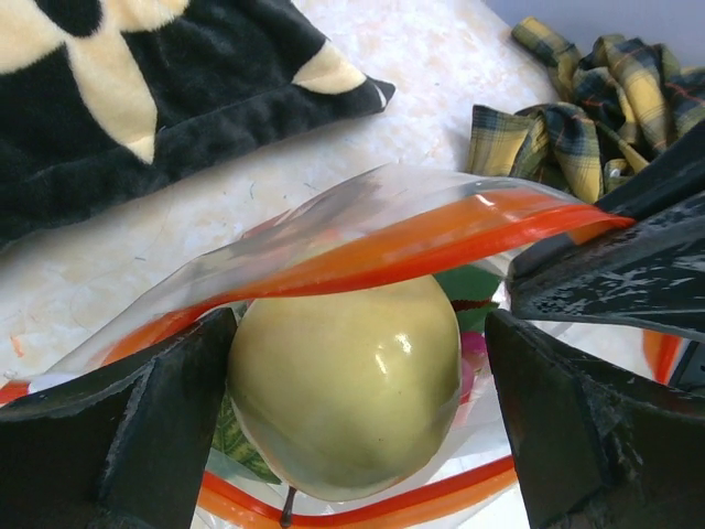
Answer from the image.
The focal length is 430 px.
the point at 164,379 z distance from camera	9.8 centimetres.
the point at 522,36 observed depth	52.4 centimetres.
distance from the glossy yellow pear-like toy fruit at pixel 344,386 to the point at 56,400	6.1 centimetres.
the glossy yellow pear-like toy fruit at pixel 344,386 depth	11.0 centimetres.
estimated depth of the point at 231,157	31.6 centimetres.
